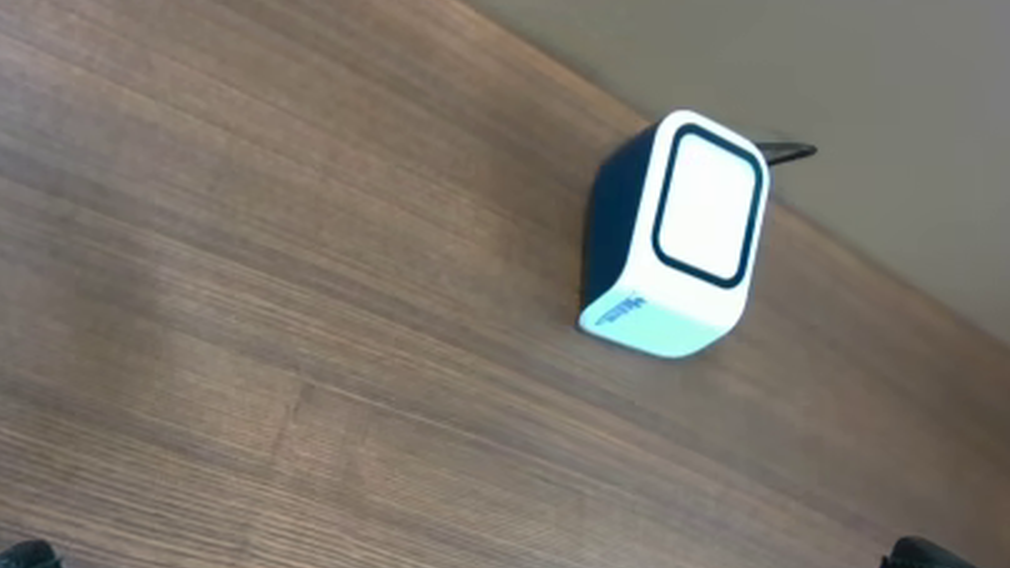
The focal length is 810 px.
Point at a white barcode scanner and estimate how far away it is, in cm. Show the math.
Pixel: (683, 183)
Opposite edges: (643, 351), (719, 123)
Span in the image = √((719 - 643)² + (351 - 123)²) = 240 px
Physical span ≈ 14.0 cm
Depth = focal length × physical span / span in the image = 810 × 14.0 / 240 = 47.2 cm
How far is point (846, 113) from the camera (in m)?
0.555
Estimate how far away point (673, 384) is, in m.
0.511
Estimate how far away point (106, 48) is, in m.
0.393
